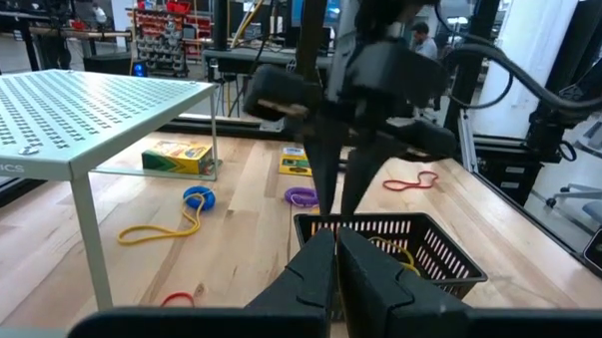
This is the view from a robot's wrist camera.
Lateral alignment with the purple coil: which direction should the gripper move?
Left.
quick one: does the basket near <410, 229> move right or left to get to the purple coil?
Left.
gripper goes 0.15 metres forward, fingertips short of the purple coil? Return a boolean.
True
